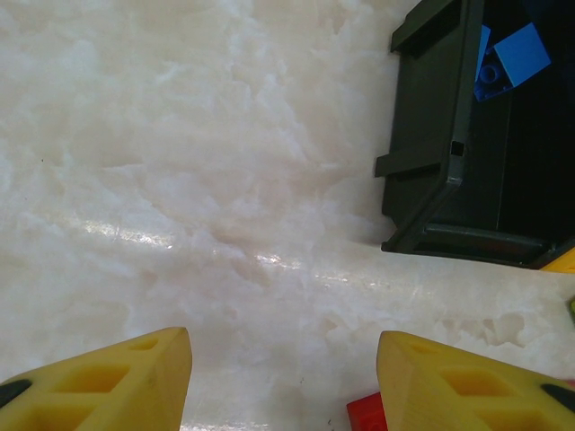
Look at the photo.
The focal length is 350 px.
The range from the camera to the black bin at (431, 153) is 18.5 centimeters.
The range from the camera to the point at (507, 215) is 26.3 centimeters.
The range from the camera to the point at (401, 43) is 23.5 centimeters.
